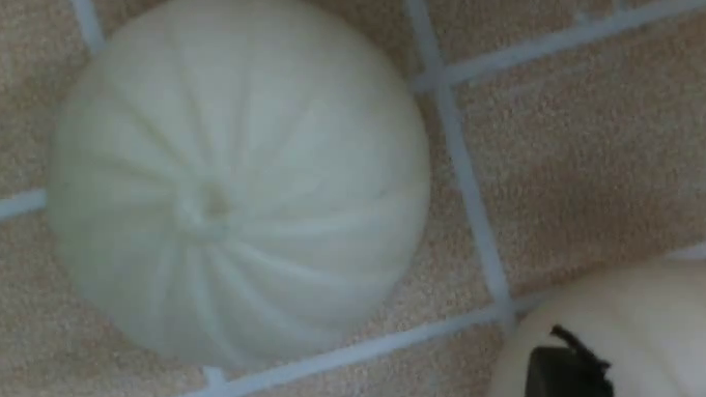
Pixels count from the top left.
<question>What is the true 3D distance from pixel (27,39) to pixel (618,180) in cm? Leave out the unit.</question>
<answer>9.3</answer>
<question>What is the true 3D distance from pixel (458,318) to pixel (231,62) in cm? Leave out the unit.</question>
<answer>5.8</answer>
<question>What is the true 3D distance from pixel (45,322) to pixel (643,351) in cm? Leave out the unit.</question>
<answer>9.0</answer>
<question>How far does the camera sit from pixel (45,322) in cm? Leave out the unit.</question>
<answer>14.8</answer>
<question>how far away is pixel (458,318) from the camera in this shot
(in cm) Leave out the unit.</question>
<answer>15.0</answer>
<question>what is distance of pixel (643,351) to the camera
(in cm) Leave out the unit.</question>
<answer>12.5</answer>
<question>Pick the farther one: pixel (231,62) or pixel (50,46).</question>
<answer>pixel (50,46)</answer>
